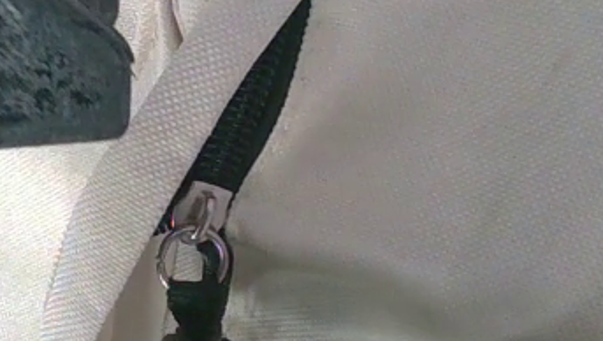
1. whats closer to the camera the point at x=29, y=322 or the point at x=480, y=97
point at x=480, y=97
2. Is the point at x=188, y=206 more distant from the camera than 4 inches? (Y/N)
Y.
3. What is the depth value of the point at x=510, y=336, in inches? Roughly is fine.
5
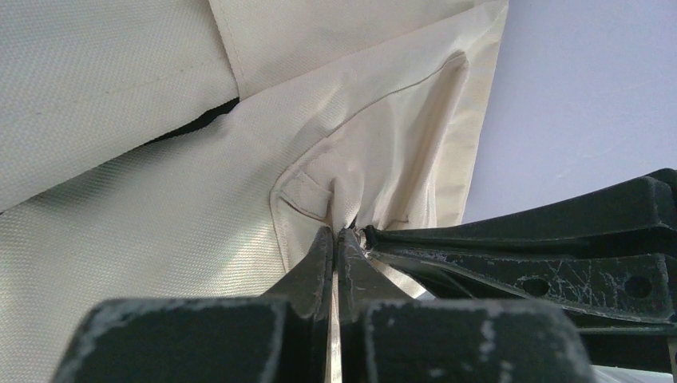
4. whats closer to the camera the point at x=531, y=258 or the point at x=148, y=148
point at x=148, y=148
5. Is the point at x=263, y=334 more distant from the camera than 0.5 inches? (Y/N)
Y.
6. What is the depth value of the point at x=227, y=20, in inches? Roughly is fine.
5
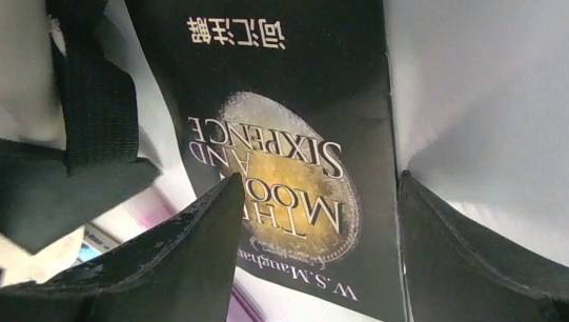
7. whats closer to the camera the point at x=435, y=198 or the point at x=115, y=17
point at x=435, y=198
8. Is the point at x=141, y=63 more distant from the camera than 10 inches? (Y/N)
N.
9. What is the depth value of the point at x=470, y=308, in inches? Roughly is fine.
3
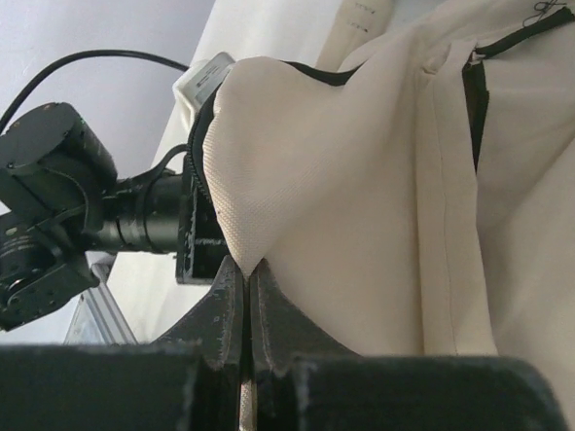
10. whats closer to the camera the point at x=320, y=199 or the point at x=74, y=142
point at x=320, y=199
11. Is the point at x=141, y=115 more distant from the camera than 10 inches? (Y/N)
Y.
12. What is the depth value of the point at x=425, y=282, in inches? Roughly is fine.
10
